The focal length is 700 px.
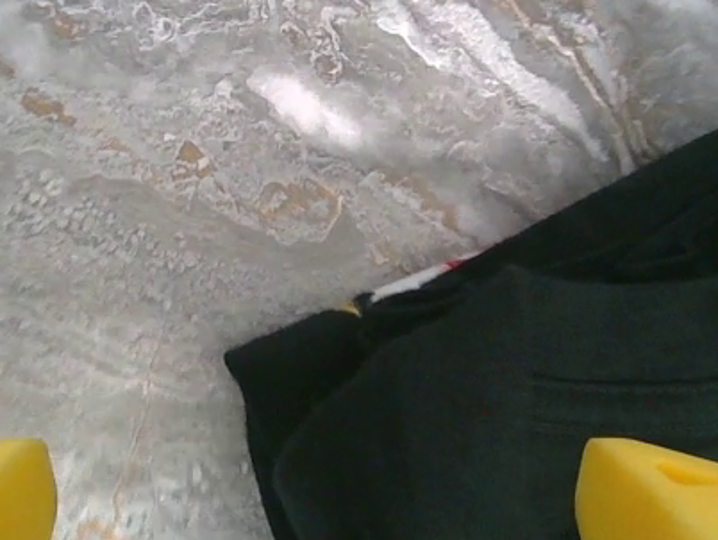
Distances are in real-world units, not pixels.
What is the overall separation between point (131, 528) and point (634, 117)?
0.629ft

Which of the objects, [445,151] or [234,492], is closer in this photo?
[234,492]

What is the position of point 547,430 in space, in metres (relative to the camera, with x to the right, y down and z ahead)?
(0.035, 0.030, 0.137)

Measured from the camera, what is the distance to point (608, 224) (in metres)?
0.18

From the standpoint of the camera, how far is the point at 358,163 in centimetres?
18.2

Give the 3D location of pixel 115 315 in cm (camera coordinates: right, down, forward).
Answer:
(-5.3, 1.0, 15.0)

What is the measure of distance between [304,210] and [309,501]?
0.07 meters

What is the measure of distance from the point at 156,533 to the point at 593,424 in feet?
0.30

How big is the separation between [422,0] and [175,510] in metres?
0.15

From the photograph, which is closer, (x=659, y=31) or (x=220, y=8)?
(x=220, y=8)

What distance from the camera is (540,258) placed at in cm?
18.0

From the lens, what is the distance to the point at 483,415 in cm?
13.7

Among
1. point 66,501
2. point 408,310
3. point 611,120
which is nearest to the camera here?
point 66,501

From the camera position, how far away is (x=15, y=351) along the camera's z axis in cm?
14.0

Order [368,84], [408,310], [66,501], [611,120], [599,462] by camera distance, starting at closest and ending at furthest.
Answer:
[599,462], [66,501], [408,310], [368,84], [611,120]

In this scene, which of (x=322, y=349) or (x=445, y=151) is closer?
(x=322, y=349)

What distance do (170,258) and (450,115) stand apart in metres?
0.09

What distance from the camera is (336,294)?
6.90 inches

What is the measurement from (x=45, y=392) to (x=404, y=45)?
0.13 m

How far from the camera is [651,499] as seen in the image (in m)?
0.08

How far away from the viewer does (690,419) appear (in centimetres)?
14.4

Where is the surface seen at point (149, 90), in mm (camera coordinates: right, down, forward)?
(-49, -42, 157)

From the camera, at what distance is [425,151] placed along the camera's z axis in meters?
0.19
